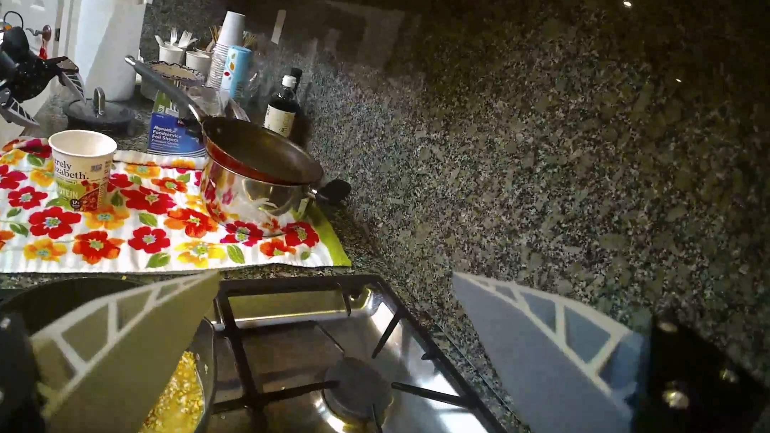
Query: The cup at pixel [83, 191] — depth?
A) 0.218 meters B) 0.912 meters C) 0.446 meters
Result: C) 0.446 meters
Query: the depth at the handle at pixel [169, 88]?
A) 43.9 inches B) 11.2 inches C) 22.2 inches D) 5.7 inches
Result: C) 22.2 inches
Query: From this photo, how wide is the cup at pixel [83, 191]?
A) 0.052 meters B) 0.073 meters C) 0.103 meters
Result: B) 0.073 meters
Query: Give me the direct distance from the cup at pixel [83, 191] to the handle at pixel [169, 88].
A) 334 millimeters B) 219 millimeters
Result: B) 219 millimeters
